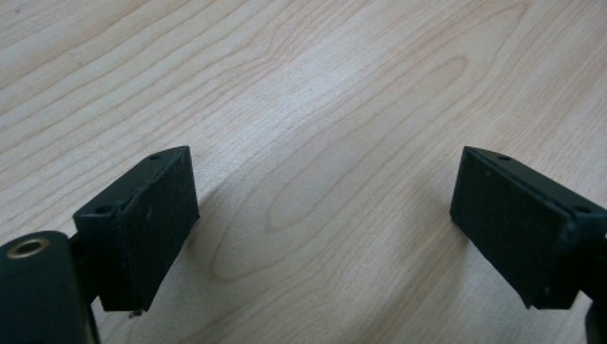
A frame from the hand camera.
Q: Is it pixel x=391, y=189 or pixel x=534, y=65 that's farther from the camera?
A. pixel x=391, y=189
B. pixel x=534, y=65
A: B. pixel x=534, y=65
Q: Determine whether pixel x=60, y=145 is located at a distance greater than 8 cm from the camera.
A. No
B. Yes
A: B. Yes
Q: What depth does the camera see pixel x=357, y=242 at?
A. 16 cm
B. 25 cm
C. 10 cm
A: C. 10 cm
